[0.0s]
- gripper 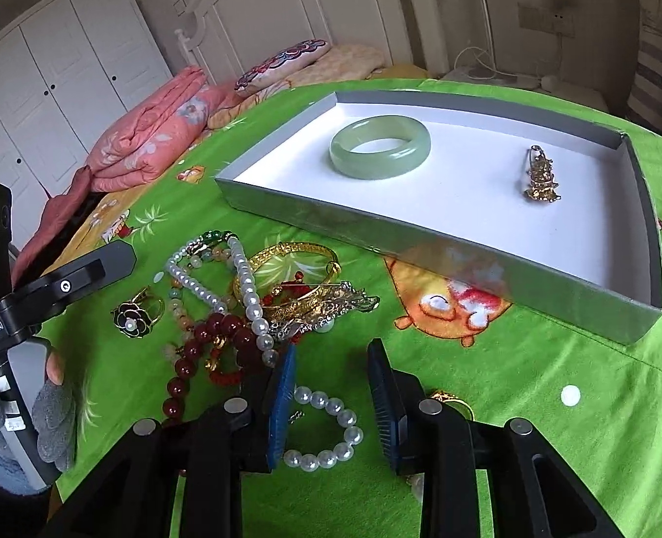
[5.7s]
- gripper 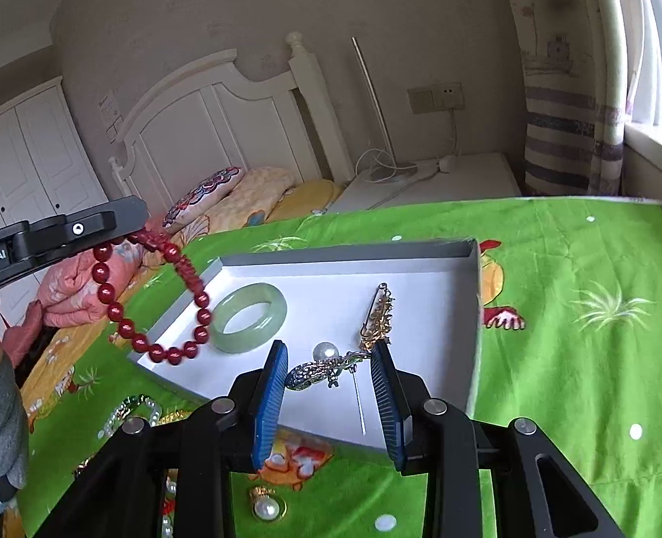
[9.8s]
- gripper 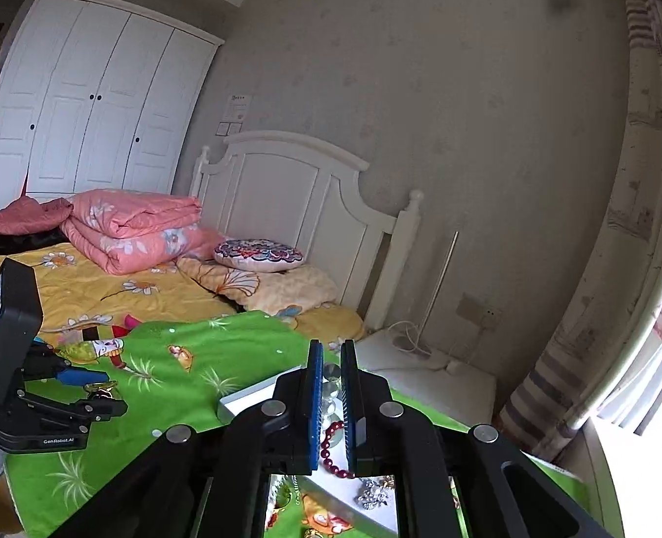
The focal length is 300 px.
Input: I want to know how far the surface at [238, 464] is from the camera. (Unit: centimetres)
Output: 5.4
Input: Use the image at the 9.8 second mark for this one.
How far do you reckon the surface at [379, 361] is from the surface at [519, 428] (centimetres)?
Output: 50.0
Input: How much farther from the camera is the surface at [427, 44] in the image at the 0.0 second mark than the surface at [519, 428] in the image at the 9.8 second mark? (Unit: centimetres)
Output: 11.1
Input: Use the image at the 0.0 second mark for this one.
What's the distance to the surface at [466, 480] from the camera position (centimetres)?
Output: 4.9
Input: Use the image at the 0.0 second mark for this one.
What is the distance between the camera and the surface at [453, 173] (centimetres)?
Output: 18.9
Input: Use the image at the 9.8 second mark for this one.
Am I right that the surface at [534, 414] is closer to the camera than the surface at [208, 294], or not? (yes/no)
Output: Yes
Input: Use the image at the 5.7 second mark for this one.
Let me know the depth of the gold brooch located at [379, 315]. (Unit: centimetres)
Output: 22.2
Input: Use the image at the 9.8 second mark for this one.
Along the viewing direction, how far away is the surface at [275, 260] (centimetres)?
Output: 115.2
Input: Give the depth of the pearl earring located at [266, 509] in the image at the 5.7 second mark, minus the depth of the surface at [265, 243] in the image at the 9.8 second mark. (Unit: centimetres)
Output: -117.9
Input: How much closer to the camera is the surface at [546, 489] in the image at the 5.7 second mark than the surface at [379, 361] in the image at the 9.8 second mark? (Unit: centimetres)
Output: 88.3
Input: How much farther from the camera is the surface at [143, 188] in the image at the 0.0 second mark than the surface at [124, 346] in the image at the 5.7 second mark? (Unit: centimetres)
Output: 59.1
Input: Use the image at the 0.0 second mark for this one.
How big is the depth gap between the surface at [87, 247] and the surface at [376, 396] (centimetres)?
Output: 68.3
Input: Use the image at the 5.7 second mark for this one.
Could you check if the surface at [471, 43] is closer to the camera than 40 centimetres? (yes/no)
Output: No
